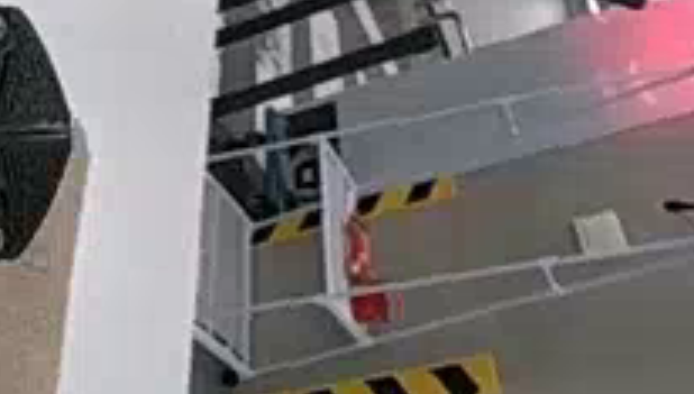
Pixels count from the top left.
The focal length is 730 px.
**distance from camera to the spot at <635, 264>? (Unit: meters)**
2.01 meters.

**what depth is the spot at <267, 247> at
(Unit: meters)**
2.49 meters.

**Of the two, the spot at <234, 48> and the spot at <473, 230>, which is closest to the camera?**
The spot at <473, 230>.

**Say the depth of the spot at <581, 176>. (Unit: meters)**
2.23 meters.

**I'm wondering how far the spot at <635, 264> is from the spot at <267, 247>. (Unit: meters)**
1.14 meters.

